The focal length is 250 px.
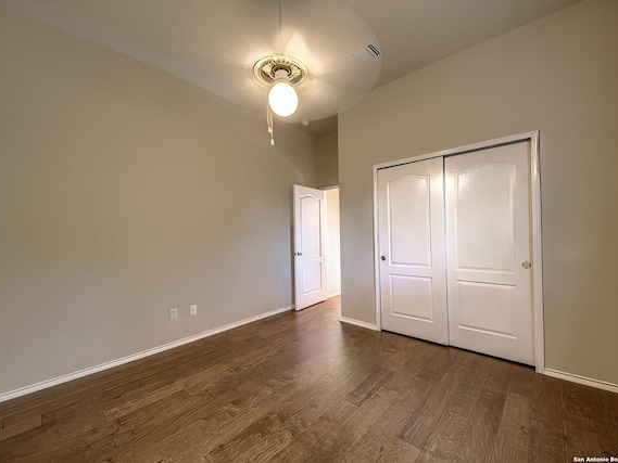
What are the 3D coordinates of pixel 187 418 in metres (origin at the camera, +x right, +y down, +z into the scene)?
(-0.85, 1.31, 1.80)

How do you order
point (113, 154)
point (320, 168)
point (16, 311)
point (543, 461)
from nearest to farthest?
point (543, 461) < point (16, 311) < point (113, 154) < point (320, 168)

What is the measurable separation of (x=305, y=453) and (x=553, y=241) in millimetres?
2486

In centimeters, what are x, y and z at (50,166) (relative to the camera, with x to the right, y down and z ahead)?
(-223, -57, 228)

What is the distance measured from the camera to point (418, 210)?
2.85m

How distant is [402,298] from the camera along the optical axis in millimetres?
3019

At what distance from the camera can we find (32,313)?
2.19m

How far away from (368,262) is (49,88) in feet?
11.9

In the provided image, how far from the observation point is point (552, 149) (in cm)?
202

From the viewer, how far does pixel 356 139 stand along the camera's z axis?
339 cm

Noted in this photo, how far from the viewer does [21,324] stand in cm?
215

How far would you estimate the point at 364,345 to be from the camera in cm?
280

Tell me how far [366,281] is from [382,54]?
8.63ft

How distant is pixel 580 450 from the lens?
4.43ft

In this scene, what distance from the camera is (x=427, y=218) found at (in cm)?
279

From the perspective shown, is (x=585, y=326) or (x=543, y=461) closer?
(x=543, y=461)

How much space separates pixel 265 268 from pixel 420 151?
8.85ft

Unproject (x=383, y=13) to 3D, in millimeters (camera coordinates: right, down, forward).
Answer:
(650, -1861, 2096)

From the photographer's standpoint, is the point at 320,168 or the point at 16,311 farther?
the point at 320,168

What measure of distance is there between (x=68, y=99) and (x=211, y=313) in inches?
103

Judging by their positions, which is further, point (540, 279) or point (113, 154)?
point (113, 154)

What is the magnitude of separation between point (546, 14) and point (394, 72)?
1.32 metres

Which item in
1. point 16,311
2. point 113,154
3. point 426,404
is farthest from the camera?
point 113,154
